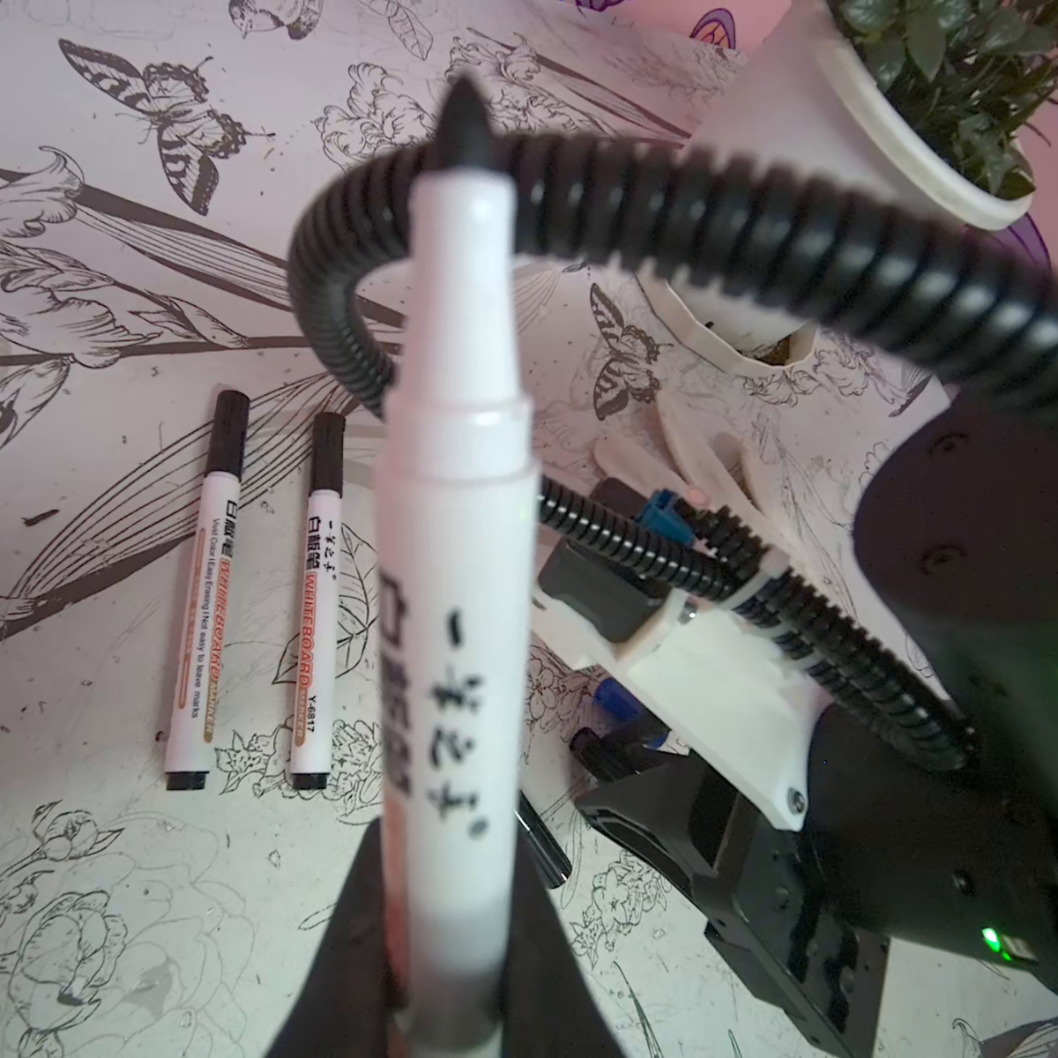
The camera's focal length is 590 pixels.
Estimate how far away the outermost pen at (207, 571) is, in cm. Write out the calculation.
Real span ~ 13.7 cm
Edge pixels: (186, 789), (226, 389)
Span in the image = sqrt((226 - 186)**2 + (789 - 389)**2) = 402 px
Distance from the camera = focal length * real span / span in the image = 590 * 13.7 / 402 = 20.1 cm
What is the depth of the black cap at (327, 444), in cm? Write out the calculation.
Real span ~ 3.2 cm
Edge pixels: (326, 489), (328, 411)
Span in the image = sqrt((328 - 326)**2 + (489 - 411)**2) = 78 px
Distance from the camera = focal length * real span / span in the image = 590 * 3.2 / 78 = 24.2 cm
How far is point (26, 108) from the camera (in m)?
0.25
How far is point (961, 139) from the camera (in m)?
0.26
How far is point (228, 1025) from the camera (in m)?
0.18
